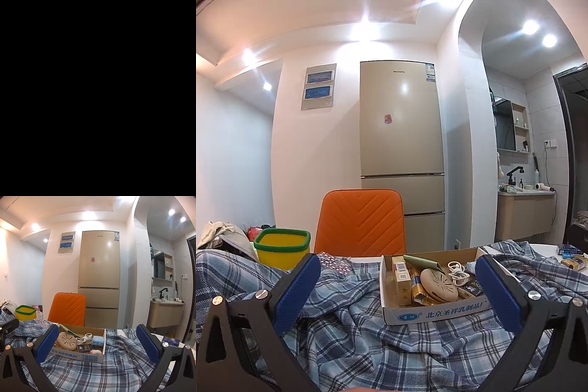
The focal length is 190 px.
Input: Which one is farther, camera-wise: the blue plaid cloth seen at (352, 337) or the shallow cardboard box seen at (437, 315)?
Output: the shallow cardboard box
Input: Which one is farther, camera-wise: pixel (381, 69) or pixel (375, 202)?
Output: pixel (381, 69)
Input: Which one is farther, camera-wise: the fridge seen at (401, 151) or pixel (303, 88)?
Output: pixel (303, 88)
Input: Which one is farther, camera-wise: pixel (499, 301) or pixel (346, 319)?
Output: pixel (346, 319)
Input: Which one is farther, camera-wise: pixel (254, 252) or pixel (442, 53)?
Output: pixel (442, 53)
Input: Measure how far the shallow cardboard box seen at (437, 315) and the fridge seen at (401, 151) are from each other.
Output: 96.9 cm
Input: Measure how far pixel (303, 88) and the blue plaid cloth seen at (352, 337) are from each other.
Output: 193.6 cm
